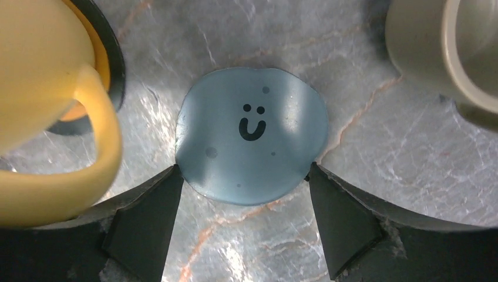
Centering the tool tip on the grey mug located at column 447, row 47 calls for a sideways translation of 6 centimetres to the right.
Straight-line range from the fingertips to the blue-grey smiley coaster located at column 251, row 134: 3 centimetres.
